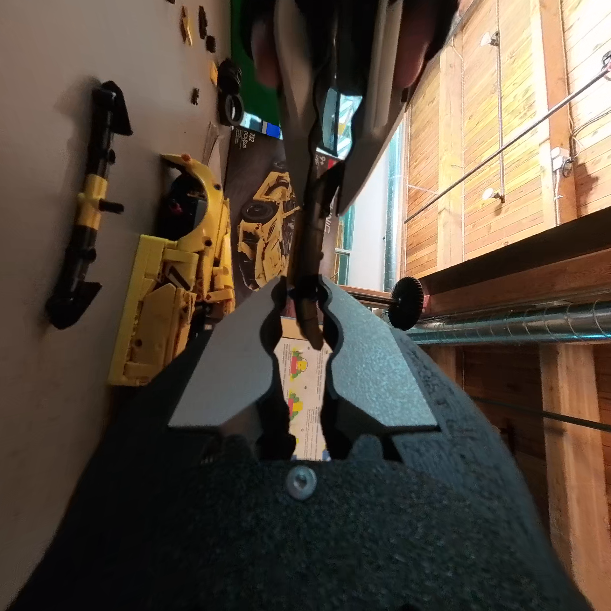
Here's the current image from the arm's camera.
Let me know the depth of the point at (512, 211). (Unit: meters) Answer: 2.835m
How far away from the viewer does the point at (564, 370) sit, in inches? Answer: 75.3in
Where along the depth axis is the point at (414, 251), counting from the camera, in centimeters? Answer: 450.1cm
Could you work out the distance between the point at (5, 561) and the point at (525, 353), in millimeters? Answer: 3279mm
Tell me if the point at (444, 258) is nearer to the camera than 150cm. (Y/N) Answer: N
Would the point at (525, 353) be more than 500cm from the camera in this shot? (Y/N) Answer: N
